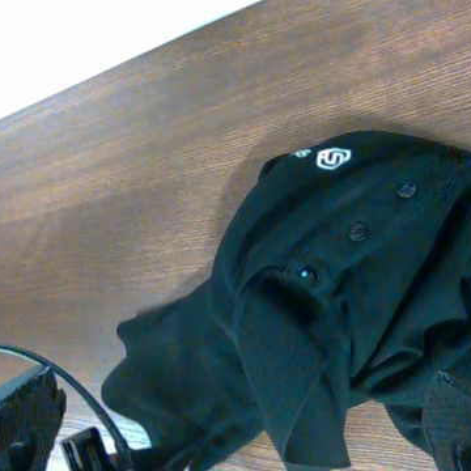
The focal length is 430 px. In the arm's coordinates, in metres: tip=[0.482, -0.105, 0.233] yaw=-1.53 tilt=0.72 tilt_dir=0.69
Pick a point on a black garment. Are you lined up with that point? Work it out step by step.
Black garment: pixel (360, 262)
Spot straight below the gripper: (387, 327)
Error right in the picture: about -0.013 m
Error up in the picture: about 0.039 m
Picture right, in the arm's axes = (cos(yaw), sin(yaw)) = (cos(-1.53), sin(-1.53)) = (0.041, -0.999)
Picture up, in the arm's axes = (-sin(yaw), cos(yaw)) = (0.999, 0.041)
Move = error right * picture right + error up * picture up = -0.013 * (0.041, -0.999) + 0.039 * (0.999, 0.041) = (0.038, 0.015) m
New position = tip + move = (0.482, -0.105) + (0.038, 0.015) = (0.520, -0.090) m
Length of the move = sqrt(0.038^2 + 0.015^2) = 0.041 m
Lined up (within 0.02 m)? 0.041 >= 0.02, so no
